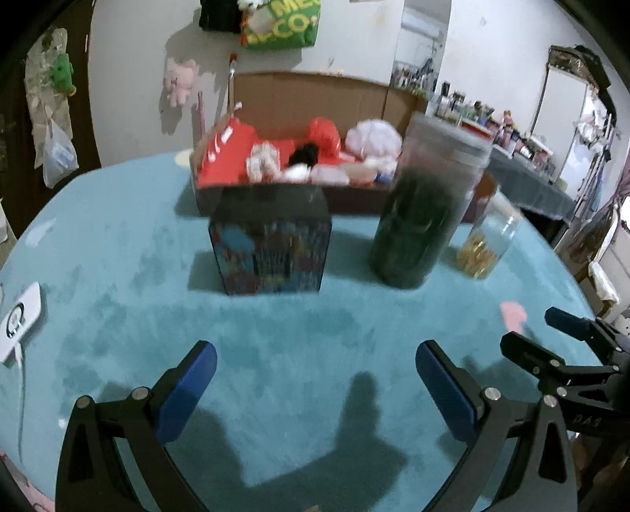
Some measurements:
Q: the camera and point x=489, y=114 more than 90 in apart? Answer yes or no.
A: no
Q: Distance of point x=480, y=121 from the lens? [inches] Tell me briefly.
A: Somewhere near 36.9 in.
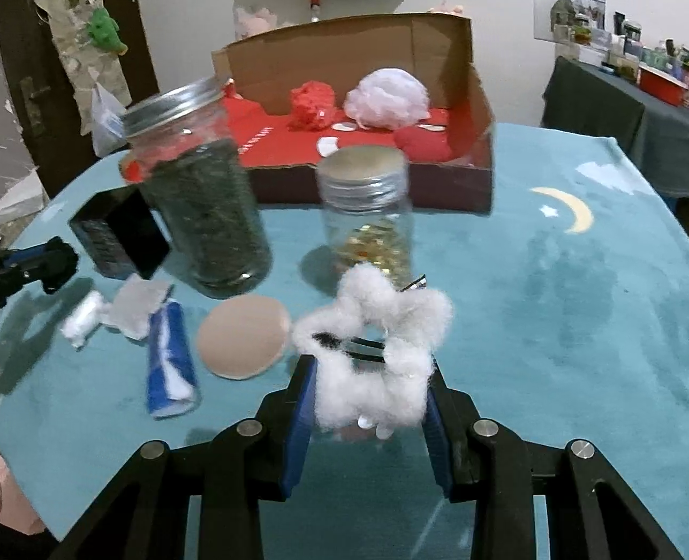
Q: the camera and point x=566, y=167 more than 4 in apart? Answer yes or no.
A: yes
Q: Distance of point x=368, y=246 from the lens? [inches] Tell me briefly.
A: Somewhere near 5.9 in.
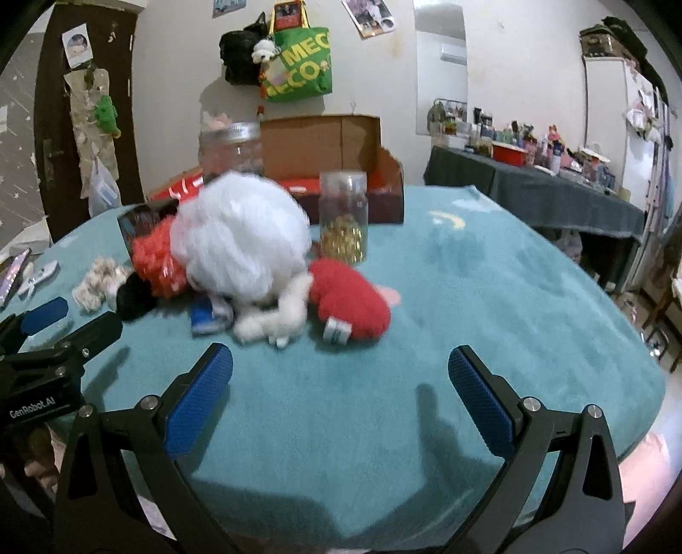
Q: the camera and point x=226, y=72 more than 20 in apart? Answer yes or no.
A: yes
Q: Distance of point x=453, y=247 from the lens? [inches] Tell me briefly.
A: Somewhere near 10.2 in.
